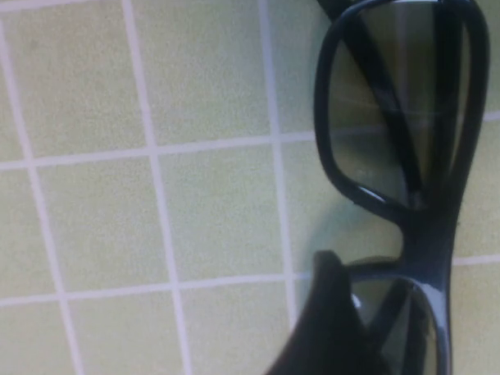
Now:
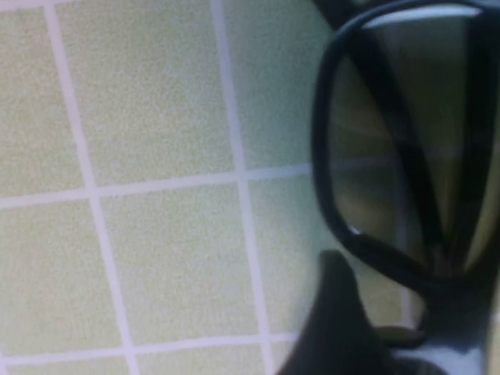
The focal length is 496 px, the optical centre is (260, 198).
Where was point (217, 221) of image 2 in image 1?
[253, 177]
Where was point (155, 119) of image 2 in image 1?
[207, 91]
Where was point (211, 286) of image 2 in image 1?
[246, 232]
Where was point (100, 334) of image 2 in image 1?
[151, 272]
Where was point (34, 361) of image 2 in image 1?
[93, 295]
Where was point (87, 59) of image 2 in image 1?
[155, 40]
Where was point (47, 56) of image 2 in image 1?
[123, 36]
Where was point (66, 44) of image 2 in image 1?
[139, 27]
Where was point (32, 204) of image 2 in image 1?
[101, 160]
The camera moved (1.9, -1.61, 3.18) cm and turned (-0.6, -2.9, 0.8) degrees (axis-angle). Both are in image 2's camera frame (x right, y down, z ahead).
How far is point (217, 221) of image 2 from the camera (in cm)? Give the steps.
In image 1: (253, 177)
Lens distortion: small
Without the rotation = (253, 177) rotated by (0.6, 2.9, -0.8) degrees = (278, 172)
Disparity in x = 278 - 217 = 61 px
Pixels from centre = 278 - 260 = 18 px
Depth = (focal length × move right - pixels from centre × move ahead) / disparity = (496 × 1.9 - 18 × 3.18) / 61 = (942.4 - 57.24) / 61 = 885.16 / 61 = 14.5 cm
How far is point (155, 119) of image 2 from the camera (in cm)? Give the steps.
In image 1: (207, 91)
Lens distortion: small
Without the rotation = (207, 91) rotated by (0.6, 2.9, -0.8) degrees = (231, 87)
Disparity in x = 231 - 155 = 76 px
Pixels from centre = 231 - 260 = -29 px
Depth = (focal length × move right - pixels from centre × move ahead) / disparity = (496 × 1.9 - (-29) × 3.18) / 76 = (942.4 - (-92.22)) / 76 = 1034.62 / 76 = 13.6 cm
